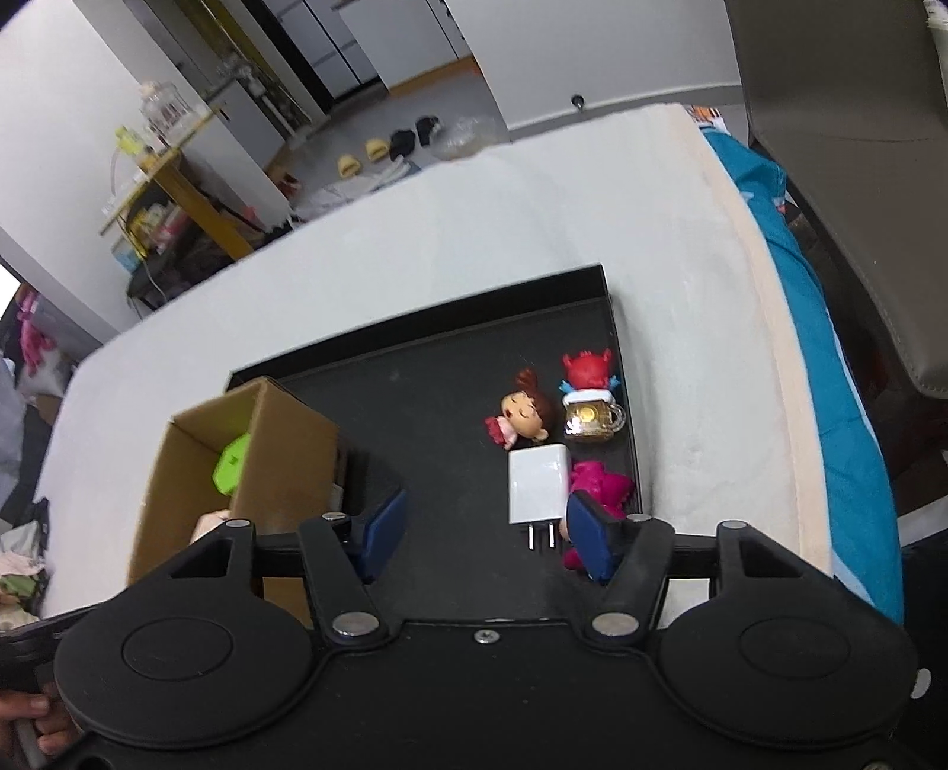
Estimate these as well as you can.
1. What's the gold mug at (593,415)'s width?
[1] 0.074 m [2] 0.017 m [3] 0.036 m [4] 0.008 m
[3]
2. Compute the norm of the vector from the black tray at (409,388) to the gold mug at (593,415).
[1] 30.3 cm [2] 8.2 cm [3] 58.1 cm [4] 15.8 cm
[4]
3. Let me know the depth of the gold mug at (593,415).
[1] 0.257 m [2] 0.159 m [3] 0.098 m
[1]
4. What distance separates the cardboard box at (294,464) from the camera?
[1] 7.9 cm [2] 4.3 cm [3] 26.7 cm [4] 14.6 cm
[3]
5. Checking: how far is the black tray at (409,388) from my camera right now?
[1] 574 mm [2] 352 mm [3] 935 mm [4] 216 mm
[2]
